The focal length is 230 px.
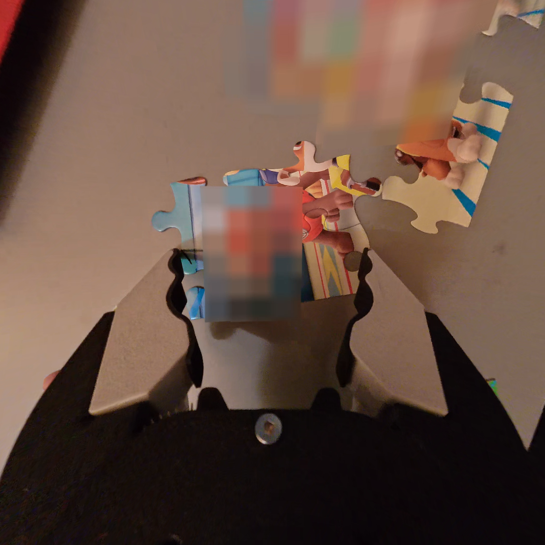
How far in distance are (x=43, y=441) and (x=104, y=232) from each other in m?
0.128

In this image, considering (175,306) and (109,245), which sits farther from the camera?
(109,245)

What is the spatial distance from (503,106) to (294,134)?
0.136 m

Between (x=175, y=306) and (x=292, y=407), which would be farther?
(x=292, y=407)

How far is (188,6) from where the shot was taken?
14.5cm

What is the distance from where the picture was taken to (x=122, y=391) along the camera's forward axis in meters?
0.061

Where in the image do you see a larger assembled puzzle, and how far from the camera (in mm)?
[436,188], 147 mm

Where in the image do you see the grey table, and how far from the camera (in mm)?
[118, 118], 145 mm

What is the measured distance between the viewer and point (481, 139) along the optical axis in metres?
0.147

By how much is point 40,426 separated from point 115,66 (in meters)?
0.195

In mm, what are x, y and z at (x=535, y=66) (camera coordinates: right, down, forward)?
(168, -131, 146)

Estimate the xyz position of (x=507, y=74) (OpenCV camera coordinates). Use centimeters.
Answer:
(15.1, -12.7, 14.6)

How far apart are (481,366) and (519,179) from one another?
0.405 feet

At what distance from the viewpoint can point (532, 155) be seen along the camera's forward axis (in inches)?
5.80

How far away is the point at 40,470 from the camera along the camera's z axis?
47 mm

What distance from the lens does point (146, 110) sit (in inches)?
5.73

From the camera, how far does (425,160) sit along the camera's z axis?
0.147m

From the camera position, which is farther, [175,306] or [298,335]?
[298,335]

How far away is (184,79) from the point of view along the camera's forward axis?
0.145 metres
